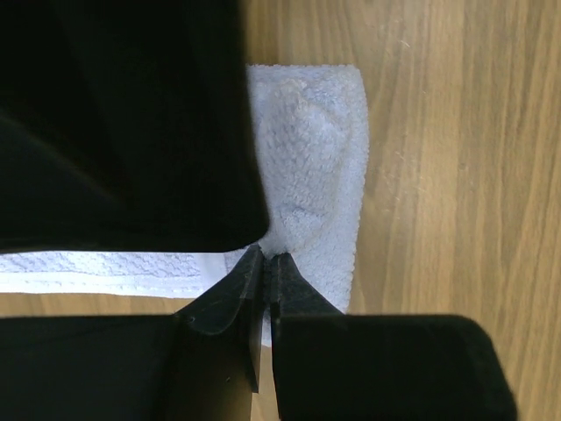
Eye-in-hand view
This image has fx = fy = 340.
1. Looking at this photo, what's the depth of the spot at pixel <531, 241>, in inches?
7.2 inches
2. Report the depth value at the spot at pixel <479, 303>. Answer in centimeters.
19.5 centimeters
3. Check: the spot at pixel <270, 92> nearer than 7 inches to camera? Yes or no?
Yes
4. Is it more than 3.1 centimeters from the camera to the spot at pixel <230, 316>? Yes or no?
Yes
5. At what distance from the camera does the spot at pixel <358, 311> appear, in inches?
7.9 inches
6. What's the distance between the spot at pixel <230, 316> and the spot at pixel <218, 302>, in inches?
0.4 inches
